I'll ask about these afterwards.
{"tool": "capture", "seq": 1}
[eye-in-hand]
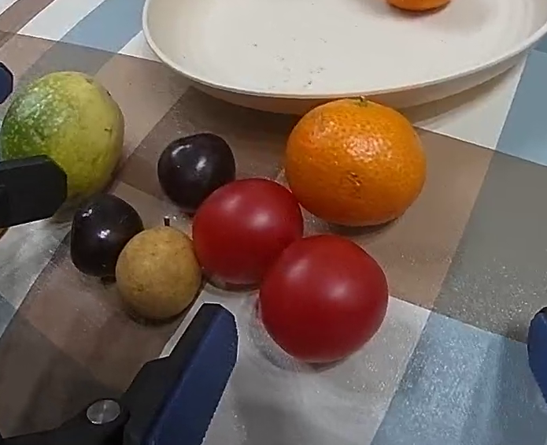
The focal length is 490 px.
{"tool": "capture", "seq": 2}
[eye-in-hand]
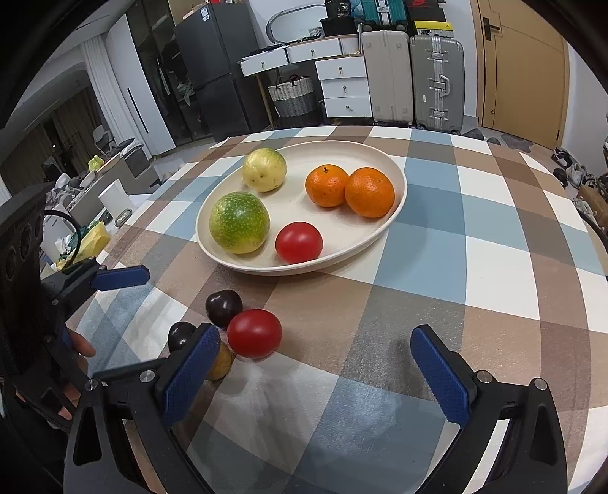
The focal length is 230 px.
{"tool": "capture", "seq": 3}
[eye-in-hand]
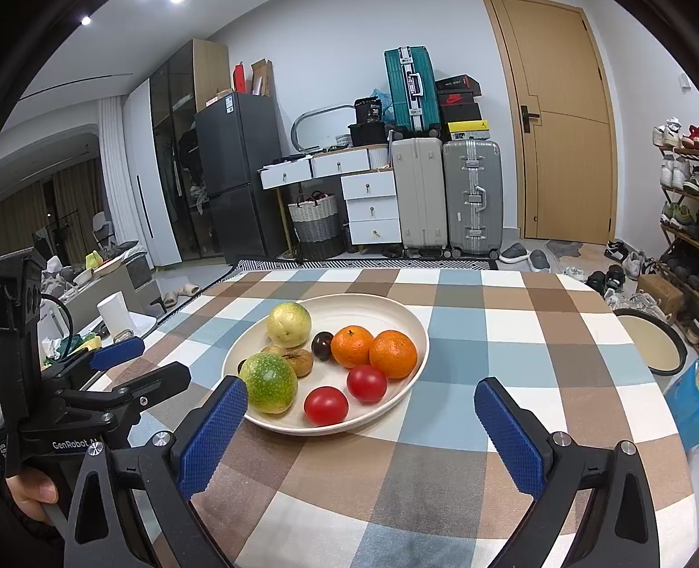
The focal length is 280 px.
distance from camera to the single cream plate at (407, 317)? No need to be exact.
About 0.27 metres from the camera.
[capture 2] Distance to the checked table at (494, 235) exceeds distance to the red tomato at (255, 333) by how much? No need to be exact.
0.04 metres more distance.
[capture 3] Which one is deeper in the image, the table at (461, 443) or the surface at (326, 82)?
The surface at (326, 82).
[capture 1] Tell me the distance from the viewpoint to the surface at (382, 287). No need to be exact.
Depth: 0.11 metres.
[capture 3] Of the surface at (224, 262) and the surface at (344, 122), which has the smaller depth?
That's the surface at (344, 122).
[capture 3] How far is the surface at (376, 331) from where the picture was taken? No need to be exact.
The depth is 0.29 metres.
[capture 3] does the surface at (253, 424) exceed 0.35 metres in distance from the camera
No
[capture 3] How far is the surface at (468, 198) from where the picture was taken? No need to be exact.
Estimated at 1.68 metres.
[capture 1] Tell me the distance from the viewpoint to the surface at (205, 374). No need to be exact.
The depth is 0.10 metres.
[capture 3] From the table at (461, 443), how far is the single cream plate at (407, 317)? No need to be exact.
~0.14 metres
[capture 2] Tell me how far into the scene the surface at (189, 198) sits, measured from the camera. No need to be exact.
Maybe 0.31 metres.
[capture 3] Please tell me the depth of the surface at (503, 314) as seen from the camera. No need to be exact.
Roughly 0.28 metres from the viewpoint.
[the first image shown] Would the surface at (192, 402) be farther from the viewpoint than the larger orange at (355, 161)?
No
